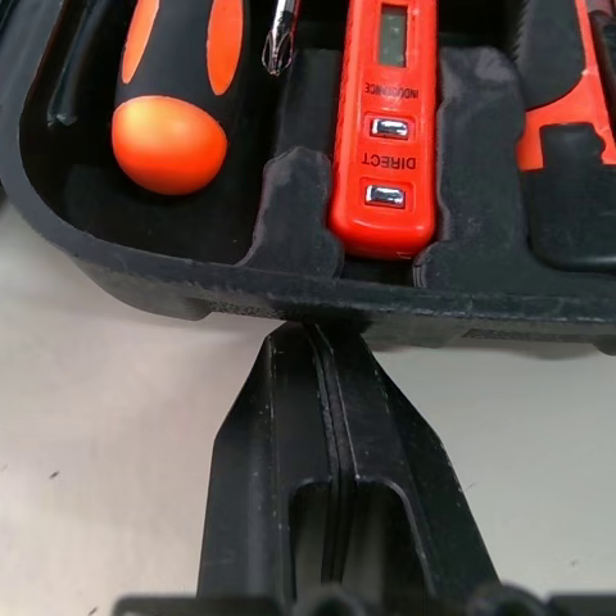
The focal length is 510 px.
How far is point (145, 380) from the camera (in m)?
0.10
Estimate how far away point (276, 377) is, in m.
0.08
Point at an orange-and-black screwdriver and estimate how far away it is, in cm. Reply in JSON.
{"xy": [182, 69], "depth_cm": 9.2}
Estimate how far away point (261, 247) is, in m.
0.08
